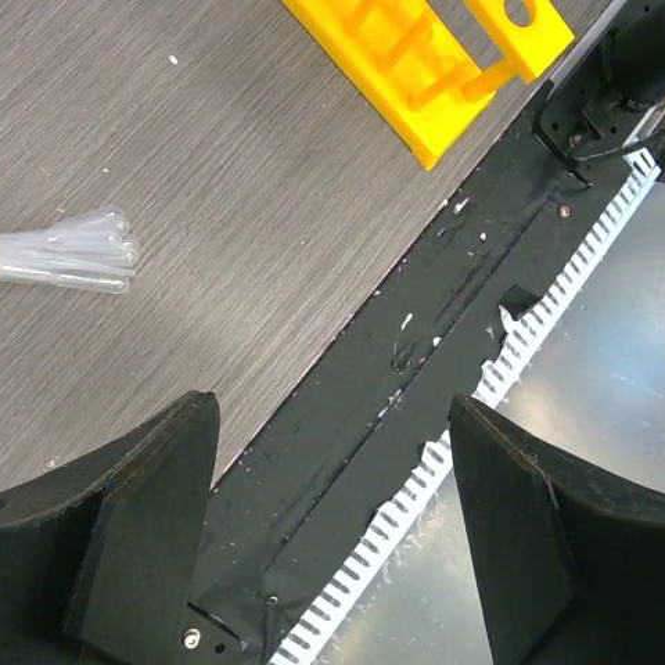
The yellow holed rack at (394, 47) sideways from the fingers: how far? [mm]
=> 36 mm right or so.
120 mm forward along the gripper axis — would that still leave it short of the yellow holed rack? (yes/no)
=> yes
